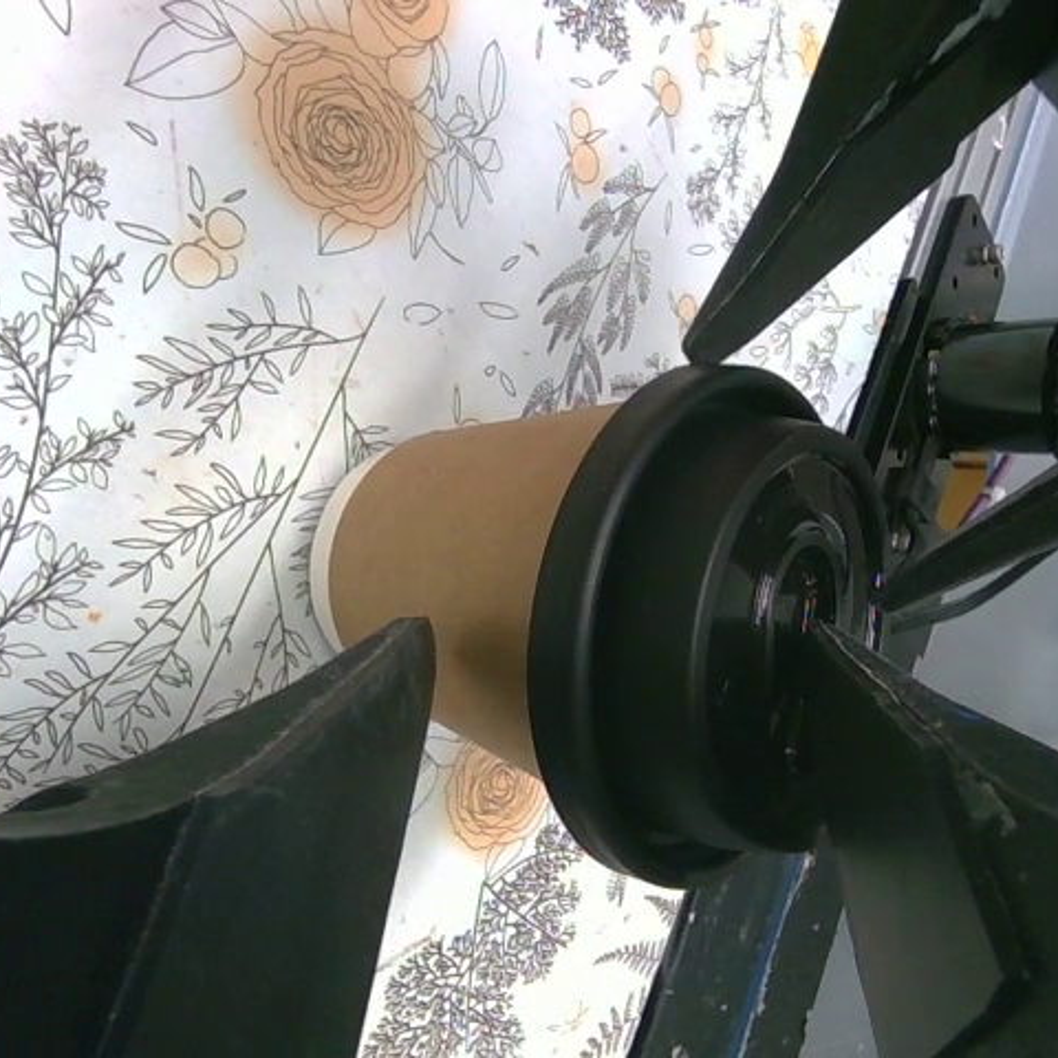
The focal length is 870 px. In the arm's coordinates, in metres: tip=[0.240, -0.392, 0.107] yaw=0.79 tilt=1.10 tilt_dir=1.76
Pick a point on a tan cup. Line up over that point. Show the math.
Tan cup: pixel (433, 530)
Going straight down, the gripper lands at: (616, 641)
Offset right in the image ≈ -0.015 m
Offset up in the image ≈ 0.018 m
Image right, in the arm's axes = (cos(yaw), sin(yaw)) = (cos(0.79), sin(0.79)) = (0.704, 0.710)
Image up, in the arm's axes = (-sin(yaw), cos(yaw)) = (-0.710, 0.704)
Move = offset right * image right + offset up * image up = -0.015 * (0.704, 0.710) + 0.018 * (-0.710, 0.704) = (-0.023, 0.002) m
Target = tip + move = (0.240, -0.392) + (-0.023, 0.002) = (0.217, -0.390) m
Length of the move = sqrt((-0.023)^2 + 0.002^2) = 0.023 m
Lined up already (within 0.02 m)? 0.023 >= 0.02, so no
